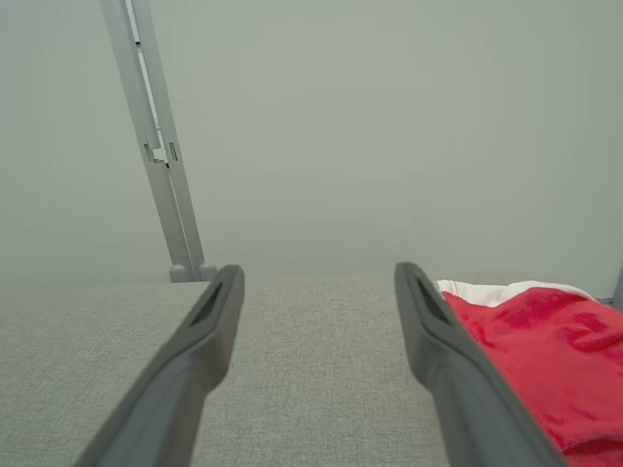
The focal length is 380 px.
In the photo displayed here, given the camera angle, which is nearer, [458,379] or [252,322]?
[458,379]

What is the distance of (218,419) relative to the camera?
0.277 metres

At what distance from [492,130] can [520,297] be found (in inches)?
20.31

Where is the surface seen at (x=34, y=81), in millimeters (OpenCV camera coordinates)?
(-525, -288, 698)

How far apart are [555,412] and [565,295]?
0.461ft

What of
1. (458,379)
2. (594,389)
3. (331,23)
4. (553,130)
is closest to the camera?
(458,379)

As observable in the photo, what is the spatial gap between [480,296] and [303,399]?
17.2 centimetres

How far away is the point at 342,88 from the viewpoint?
701mm

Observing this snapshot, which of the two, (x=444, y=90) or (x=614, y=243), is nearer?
(x=444, y=90)

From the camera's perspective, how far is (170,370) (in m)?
0.073

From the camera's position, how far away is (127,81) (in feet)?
2.301

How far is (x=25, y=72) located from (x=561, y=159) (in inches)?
41.12

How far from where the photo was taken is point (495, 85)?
699 mm

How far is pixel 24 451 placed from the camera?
25.9 centimetres

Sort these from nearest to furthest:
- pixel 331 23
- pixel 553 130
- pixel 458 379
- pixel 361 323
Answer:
pixel 458 379
pixel 361 323
pixel 331 23
pixel 553 130

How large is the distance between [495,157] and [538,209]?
0.509 feet

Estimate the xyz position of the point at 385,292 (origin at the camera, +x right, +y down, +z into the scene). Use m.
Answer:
(0.086, 0.069, 0.440)

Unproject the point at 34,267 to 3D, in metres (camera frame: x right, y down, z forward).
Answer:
(-0.640, 0.079, 0.848)

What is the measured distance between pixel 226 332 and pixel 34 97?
85.3 centimetres

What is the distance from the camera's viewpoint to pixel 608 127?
0.728 meters

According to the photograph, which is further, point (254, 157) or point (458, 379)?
point (254, 157)

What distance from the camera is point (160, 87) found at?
702 millimetres

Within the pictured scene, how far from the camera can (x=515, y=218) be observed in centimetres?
79.8
